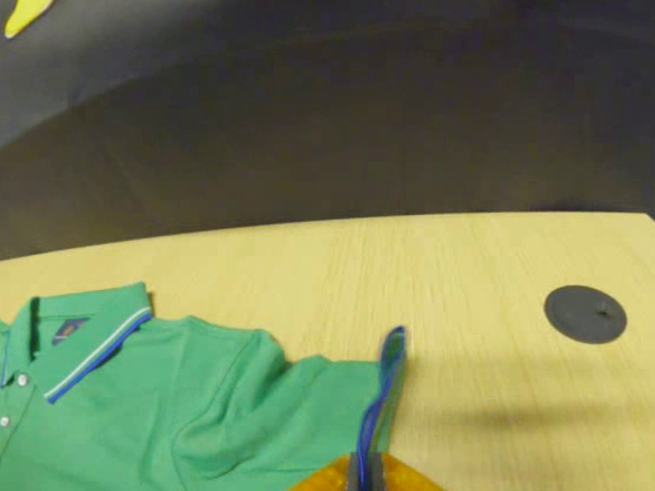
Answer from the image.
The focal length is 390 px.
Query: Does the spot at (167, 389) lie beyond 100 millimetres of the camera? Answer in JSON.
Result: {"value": true}
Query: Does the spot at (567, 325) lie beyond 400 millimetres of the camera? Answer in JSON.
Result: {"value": false}
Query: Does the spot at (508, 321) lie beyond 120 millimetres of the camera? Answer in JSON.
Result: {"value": true}
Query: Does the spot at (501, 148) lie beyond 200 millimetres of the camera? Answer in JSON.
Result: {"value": true}
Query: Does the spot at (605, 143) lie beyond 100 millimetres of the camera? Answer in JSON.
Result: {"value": true}
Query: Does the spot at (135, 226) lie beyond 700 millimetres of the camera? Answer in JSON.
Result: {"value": false}
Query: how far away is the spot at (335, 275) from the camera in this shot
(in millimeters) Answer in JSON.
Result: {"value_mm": 253}
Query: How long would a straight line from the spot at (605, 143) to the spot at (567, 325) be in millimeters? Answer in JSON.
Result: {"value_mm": 184}
